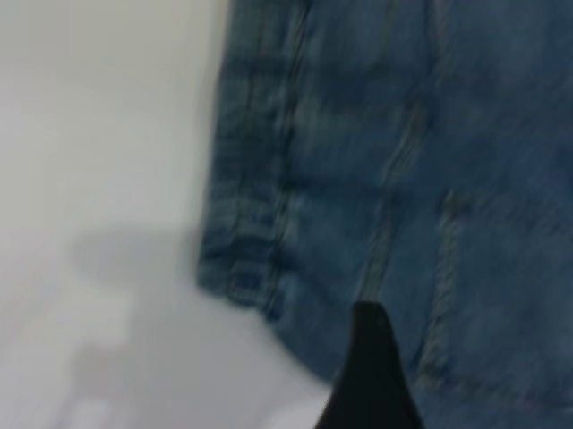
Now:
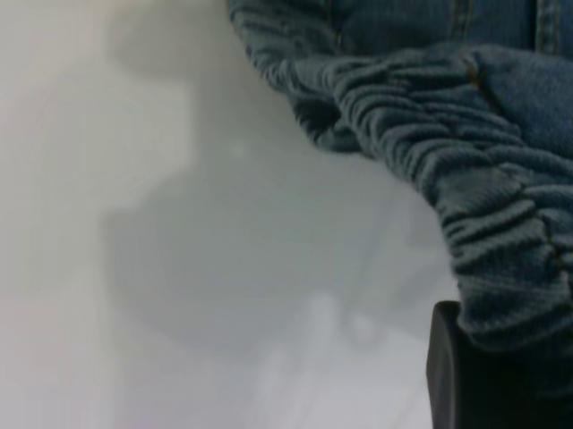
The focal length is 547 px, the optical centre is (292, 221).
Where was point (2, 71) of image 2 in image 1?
out of view
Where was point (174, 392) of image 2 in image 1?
[147, 238]
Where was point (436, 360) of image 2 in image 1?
on the gripper
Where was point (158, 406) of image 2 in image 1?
[133, 249]
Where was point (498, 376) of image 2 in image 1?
on the gripper
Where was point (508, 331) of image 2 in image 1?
on the gripper
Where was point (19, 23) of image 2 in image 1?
out of view
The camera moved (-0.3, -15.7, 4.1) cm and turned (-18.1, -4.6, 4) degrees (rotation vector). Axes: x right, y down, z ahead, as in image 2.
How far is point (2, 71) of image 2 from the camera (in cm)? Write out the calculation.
Match in image 1: out of view, so can't triangulate
Estimated depth ≈ 21.1 cm
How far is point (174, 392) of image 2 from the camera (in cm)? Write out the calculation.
Match in image 1: (147, 238)
Lens distortion: small
With the camera's turn undone = (147, 238) rotated by (18.1, 4.6, -4) degrees = (184, 71)
Parallax in y = 71 - 392 = -321 px
Pixels from centre = 71 - 221 = -150 px
Depth = (focal length × move down - pixels from centre × move ahead) / parallax = (547 × (-15.7) - (-150) × 4.1) / (-321) = (-8587.9 - (-615)) / (-321) = -7972.9 / (-321) = 24.8 cm
